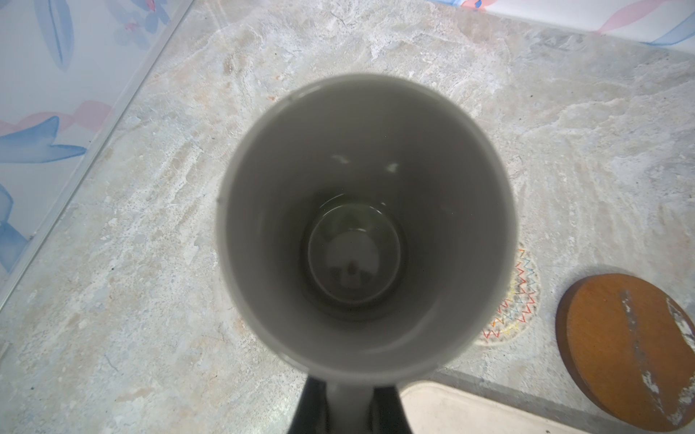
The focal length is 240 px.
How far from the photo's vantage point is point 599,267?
0.225m

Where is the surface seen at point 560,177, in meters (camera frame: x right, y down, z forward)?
(0.225, -0.044, 0.251)

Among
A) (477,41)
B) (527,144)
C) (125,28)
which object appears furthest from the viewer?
(125,28)

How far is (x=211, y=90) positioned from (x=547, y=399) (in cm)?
43.3

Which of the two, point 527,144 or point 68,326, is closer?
point 68,326

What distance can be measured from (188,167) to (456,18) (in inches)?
14.56

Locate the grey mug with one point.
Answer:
(361, 225)

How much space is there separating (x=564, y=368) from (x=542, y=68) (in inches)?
11.95

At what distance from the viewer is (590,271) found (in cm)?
22.5

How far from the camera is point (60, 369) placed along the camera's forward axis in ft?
0.673

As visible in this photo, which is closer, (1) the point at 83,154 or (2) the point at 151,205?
(2) the point at 151,205

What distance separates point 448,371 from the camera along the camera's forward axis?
202mm

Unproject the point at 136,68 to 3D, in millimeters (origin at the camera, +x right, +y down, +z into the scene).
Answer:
(-297, -209, 352)

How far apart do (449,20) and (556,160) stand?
210 mm

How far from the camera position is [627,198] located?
0.800ft

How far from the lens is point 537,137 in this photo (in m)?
0.264

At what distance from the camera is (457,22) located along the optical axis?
0.312 m

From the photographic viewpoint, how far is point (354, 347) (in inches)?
2.94
